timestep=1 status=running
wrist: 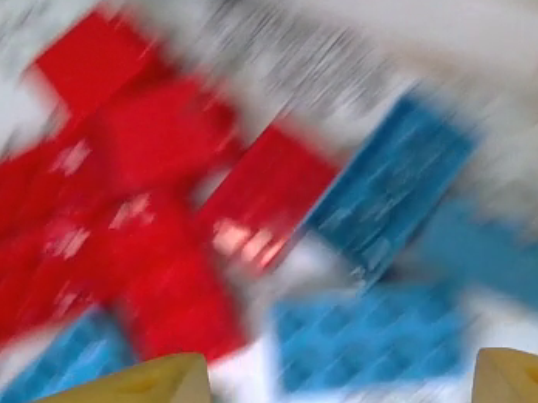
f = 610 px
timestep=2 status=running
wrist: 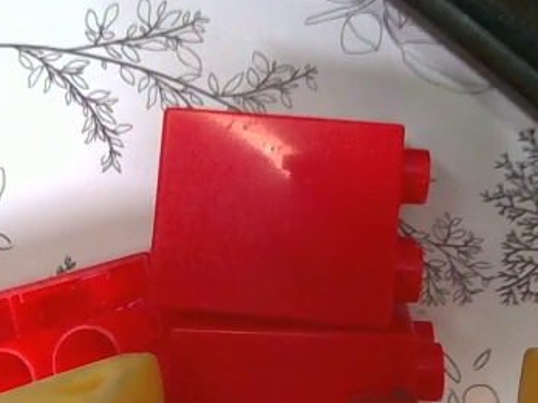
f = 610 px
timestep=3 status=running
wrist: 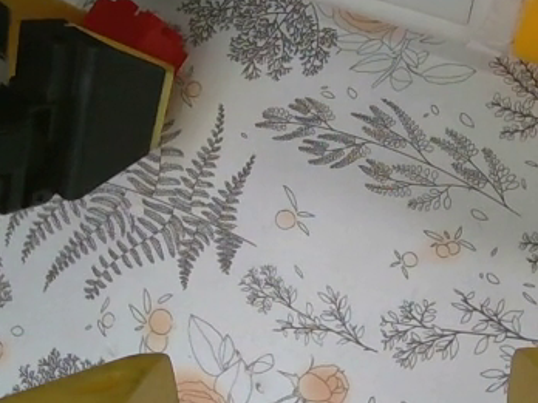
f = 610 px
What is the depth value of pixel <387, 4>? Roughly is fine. Looks like 207 millimeters.
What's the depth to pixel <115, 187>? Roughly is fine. About 276 millimeters from the camera.
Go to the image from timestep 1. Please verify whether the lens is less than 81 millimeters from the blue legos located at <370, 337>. no
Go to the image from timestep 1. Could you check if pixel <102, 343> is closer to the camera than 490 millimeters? yes
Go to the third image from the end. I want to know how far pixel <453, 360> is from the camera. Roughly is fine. The camera is 189 millimeters from pixel <453, 360>.
